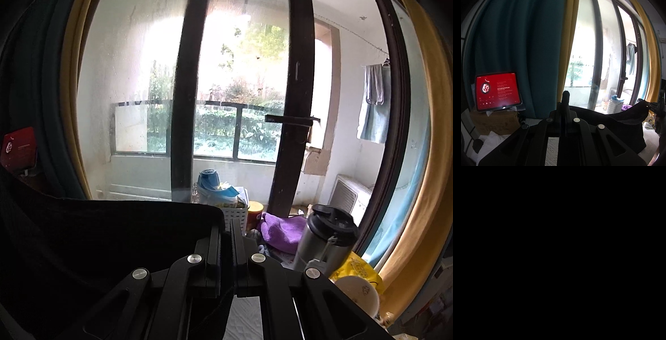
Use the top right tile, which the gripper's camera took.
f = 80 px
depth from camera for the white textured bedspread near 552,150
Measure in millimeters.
244 millimeters
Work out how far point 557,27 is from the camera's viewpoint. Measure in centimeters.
25.8 centimeters
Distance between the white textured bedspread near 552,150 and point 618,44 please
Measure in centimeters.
90.4 centimeters
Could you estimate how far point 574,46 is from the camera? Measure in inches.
17.4 inches
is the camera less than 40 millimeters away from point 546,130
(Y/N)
N
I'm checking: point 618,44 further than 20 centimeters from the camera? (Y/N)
Y
